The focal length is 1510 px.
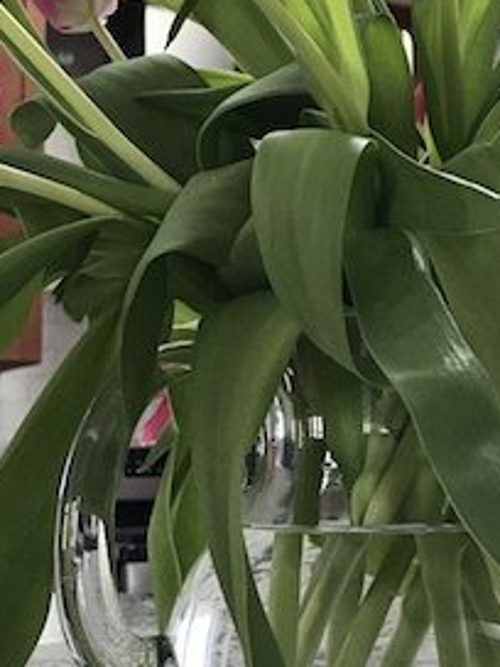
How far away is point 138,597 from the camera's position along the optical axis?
3.96 ft

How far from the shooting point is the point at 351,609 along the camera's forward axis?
536 millimetres

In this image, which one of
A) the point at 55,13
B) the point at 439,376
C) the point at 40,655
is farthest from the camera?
the point at 40,655

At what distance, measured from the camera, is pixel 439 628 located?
0.52m

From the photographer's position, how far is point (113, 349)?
0.56 m

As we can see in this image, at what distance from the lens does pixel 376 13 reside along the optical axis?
563mm

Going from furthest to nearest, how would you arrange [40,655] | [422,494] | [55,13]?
[40,655] → [55,13] → [422,494]

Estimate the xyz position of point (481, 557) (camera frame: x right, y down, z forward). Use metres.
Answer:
(0.08, 0.08, 0.53)

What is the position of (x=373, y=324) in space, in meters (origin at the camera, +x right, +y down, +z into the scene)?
(0.04, 0.00, 0.47)

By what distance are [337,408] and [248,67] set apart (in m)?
0.14

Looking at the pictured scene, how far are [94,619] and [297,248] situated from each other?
17 cm

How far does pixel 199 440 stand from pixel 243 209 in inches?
3.3

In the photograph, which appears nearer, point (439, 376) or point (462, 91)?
point (439, 376)

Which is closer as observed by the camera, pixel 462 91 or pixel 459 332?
pixel 459 332

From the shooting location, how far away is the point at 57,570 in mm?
542

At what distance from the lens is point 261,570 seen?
0.55 meters

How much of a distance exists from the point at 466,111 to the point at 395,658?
0.20 m

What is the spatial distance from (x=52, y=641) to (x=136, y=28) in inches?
103

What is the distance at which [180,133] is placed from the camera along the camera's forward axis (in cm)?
59

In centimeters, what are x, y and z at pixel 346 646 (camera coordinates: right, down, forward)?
(3, 11, 53)

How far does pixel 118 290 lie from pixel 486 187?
6.4 inches

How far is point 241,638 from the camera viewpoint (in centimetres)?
46

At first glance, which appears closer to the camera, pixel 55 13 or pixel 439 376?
pixel 439 376
